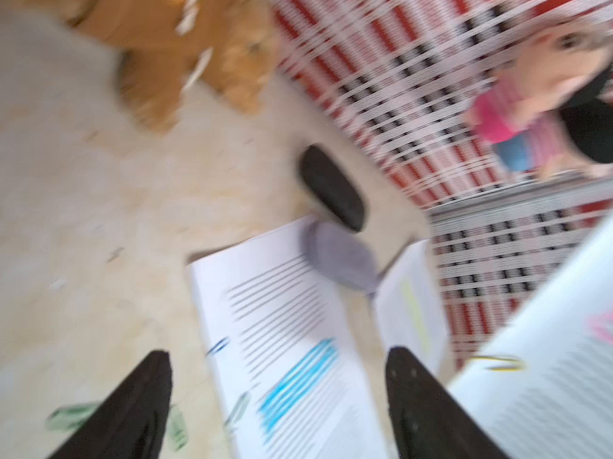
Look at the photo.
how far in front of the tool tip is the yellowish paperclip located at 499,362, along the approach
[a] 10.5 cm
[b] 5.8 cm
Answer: [a] 10.5 cm
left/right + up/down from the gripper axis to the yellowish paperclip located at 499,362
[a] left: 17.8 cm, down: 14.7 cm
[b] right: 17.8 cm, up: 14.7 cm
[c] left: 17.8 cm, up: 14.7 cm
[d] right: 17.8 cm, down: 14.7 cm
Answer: [d] right: 17.8 cm, down: 14.7 cm
